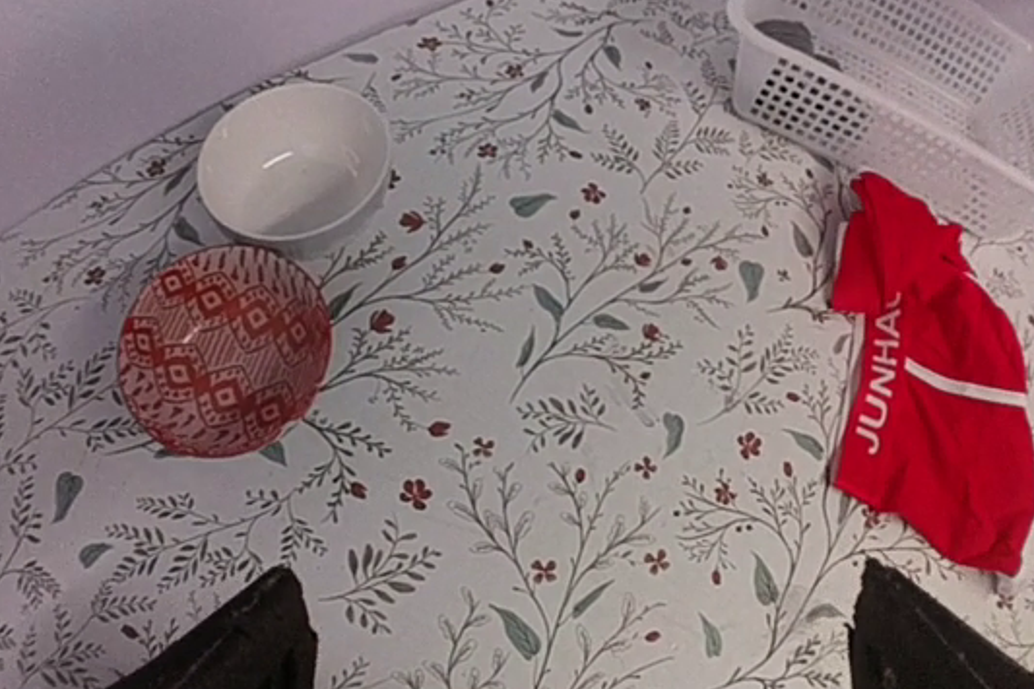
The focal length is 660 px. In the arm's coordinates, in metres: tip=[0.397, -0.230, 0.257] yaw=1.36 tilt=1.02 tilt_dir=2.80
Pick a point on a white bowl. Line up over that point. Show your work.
White bowl: pixel (295, 165)
Where the gripper would land: (487, 639)
Gap right in the image ≈ -0.143 m
Gap up in the image ≈ 0.266 m
Image right, in the arm's axes = (cos(yaw), sin(yaw)) = (cos(1.36), sin(1.36)) = (0.209, 0.978)
Image up, in the arm's axes = (-sin(yaw), cos(yaw)) = (-0.978, 0.209)
Move = gap right × image right + gap up × image up = -0.143 × (0.209, 0.978) + 0.266 × (-0.978, 0.209) = (-0.290, -0.084) m
Goal = tip + move = (0.397, -0.230) + (-0.290, -0.084) = (0.107, -0.314) m
Length of the move = √((-0.290)² + (-0.084)²) = 0.302 m
Lined up to begin with (within 0.02 m)? 0.302 ≥ 0.02, so no
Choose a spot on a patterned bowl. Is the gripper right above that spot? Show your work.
Patterned bowl: pixel (226, 336)
Where the gripper would land: (487, 639)
Gap right in the image ≈ -0.161 m
Gap up in the image ≈ 0.150 m
Image right, in the arm's axes = (cos(yaw), sin(yaw)) = (cos(1.36), sin(1.36)) = (0.209, 0.978)
Image up, in the arm's axes = (-sin(yaw), cos(yaw)) = (-0.978, 0.209)
Move = gap right × image right + gap up × image up = -0.161 × (0.209, 0.978) + 0.150 × (-0.978, 0.209) = (-0.180, -0.126) m
Goal = tip + move = (0.397, -0.230) + (-0.180, -0.126) = (0.217, -0.356) m
Length of the move = √((-0.180)² + (-0.126)²) = 0.220 m
Lined up (within 0.02 m)? 0.220 ≥ 0.02, so no
